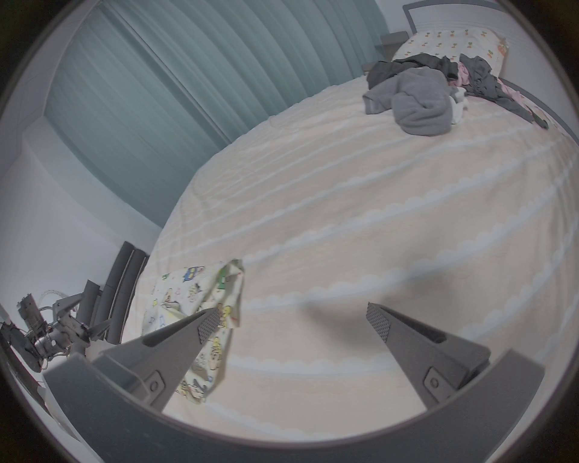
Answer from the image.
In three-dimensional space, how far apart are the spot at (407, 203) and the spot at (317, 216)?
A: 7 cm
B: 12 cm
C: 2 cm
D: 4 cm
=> B
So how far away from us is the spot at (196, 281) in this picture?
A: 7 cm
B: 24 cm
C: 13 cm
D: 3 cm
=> B
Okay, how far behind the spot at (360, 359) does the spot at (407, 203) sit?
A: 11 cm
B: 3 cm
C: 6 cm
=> C
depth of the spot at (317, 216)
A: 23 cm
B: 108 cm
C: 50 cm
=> A
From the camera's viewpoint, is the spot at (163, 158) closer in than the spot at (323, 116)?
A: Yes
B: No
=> B
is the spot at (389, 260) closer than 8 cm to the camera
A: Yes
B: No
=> B
